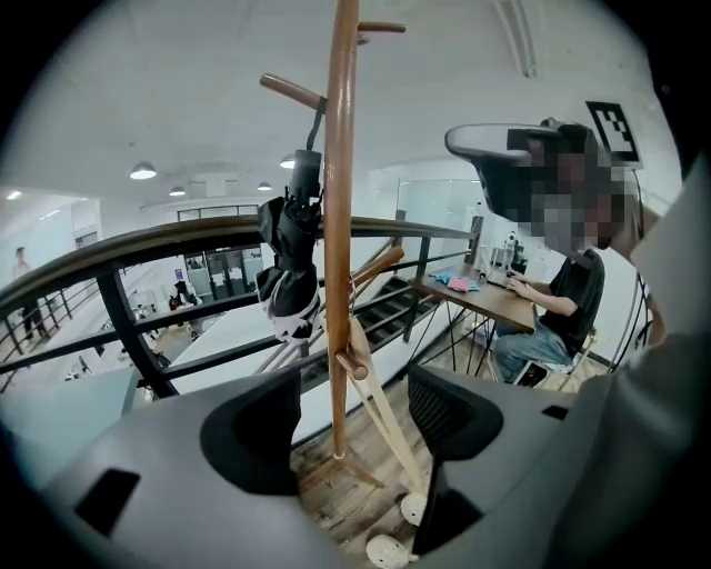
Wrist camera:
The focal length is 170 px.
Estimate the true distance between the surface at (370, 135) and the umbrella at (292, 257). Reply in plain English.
The umbrella at (292, 257) lies at a distance from the surface at (370, 135) of about 3.78m.
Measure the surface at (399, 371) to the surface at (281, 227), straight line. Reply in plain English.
The vector from the surface at (399, 371) to the surface at (281, 227) has a length of 1.11m.
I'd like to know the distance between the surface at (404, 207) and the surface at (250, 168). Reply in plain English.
The estimated distance from the surface at (250, 168) to the surface at (404, 207) is 5.16m.
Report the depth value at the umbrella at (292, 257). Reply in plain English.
The camera depth at the umbrella at (292, 257) is 0.21m.
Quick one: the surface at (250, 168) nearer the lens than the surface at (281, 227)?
No.
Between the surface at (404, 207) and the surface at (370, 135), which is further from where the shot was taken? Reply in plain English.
Depth comparison of the surface at (370, 135) and the surface at (404, 207): the farther is the surface at (404, 207).
